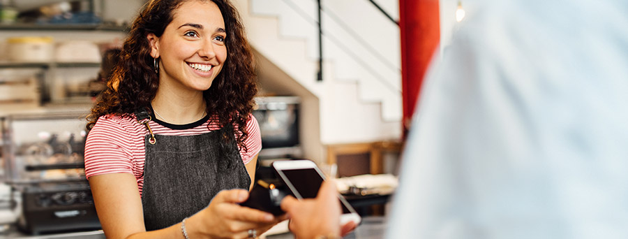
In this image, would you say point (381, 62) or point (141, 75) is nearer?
point (141, 75)

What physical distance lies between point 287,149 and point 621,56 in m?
4.56

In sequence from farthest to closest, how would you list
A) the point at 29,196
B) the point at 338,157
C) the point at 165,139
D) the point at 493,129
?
the point at 338,157
the point at 29,196
the point at 165,139
the point at 493,129

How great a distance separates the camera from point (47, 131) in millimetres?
3594

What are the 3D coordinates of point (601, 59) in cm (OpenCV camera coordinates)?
(21, -4, 38)

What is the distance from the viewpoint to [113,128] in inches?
53.1

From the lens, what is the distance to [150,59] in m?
1.47

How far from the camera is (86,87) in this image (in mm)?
4094

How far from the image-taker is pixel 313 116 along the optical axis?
16.1 ft

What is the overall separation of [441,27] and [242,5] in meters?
1.98

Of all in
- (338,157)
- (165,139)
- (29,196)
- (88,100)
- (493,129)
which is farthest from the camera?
(338,157)

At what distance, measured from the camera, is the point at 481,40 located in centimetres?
37

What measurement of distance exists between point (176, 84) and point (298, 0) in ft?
10.9

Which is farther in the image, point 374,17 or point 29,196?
point 374,17

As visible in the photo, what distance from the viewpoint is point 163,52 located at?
4.67ft

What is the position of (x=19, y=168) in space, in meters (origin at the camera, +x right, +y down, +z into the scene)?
(-1.96, 0.33, 3.57)

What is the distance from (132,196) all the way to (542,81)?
1069 mm

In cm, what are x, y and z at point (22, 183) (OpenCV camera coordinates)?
(-189, 41, 347)

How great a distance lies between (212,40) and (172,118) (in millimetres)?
240

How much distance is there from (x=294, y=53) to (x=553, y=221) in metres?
4.30

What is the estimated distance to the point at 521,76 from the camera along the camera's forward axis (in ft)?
1.18

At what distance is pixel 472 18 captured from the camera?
1.26 ft
